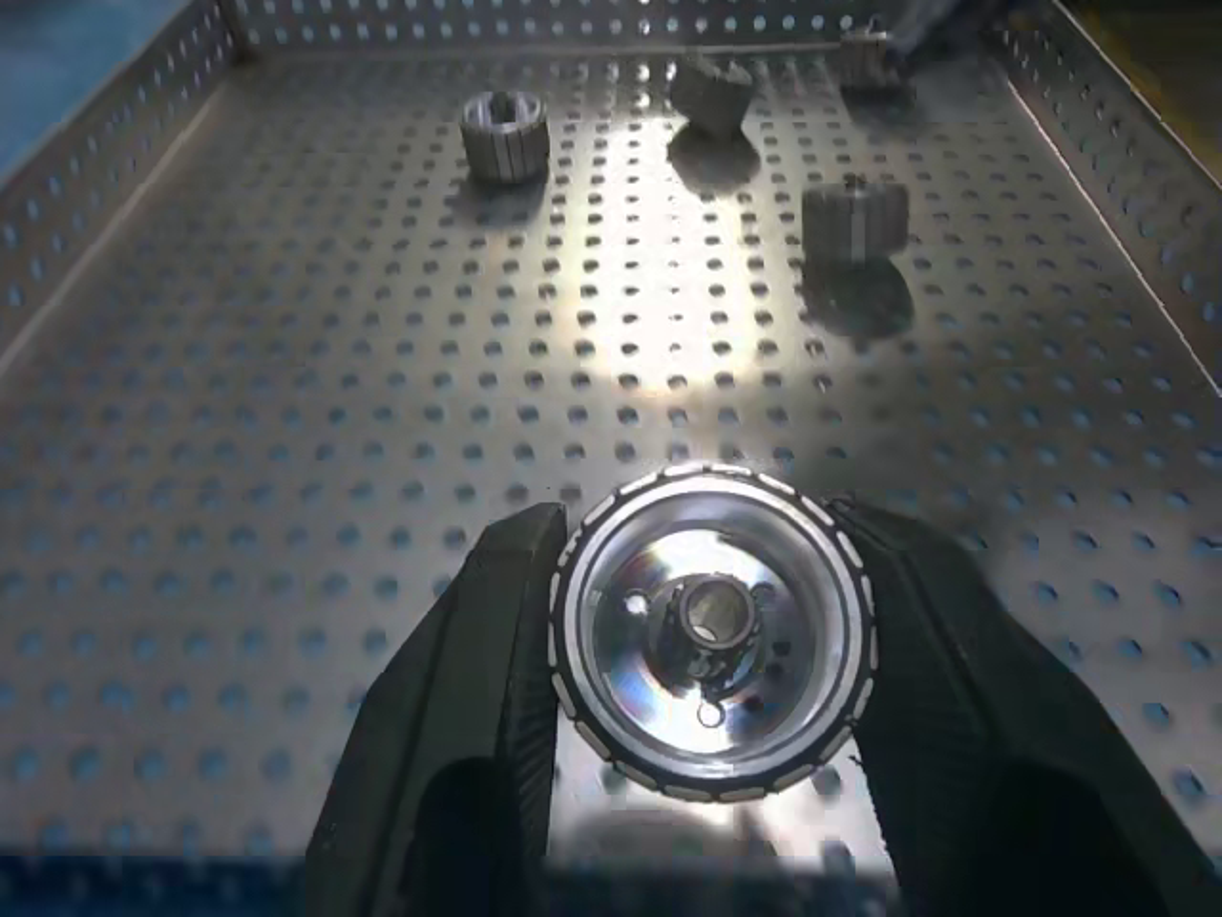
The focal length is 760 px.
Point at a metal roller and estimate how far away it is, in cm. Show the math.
Position in the image: (506, 142)
Edge pixels: (502, 93), (508, 182)
Span in the image = √((508 - 502)² + (182 - 93)²) = 89 px
Physical span ≈ 3.7 cm
Depth = focal length × physical span / span in the image = 760 × 3.7 / 89 = 31.6 cm
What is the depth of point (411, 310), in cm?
26.3
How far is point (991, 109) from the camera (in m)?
0.339
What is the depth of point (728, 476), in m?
0.090
